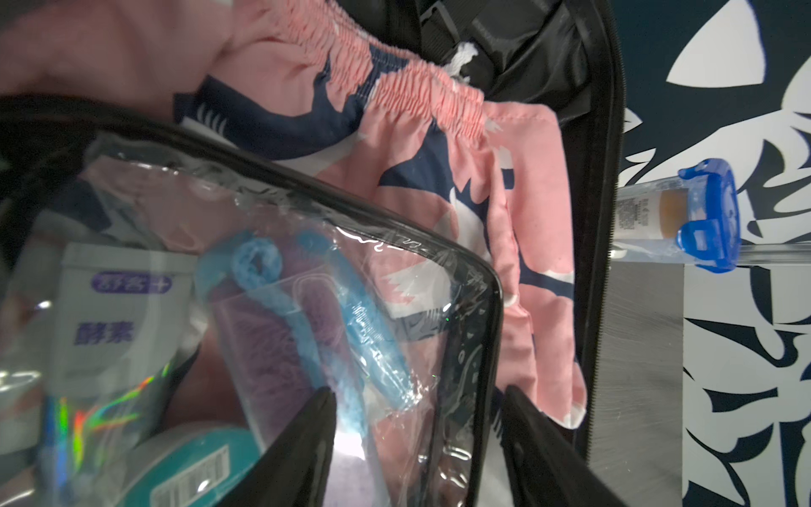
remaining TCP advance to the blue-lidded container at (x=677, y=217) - 16 cm.
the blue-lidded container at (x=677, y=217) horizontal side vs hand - Right.
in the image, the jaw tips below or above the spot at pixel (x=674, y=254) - Below.
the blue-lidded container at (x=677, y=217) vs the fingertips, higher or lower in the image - Higher.
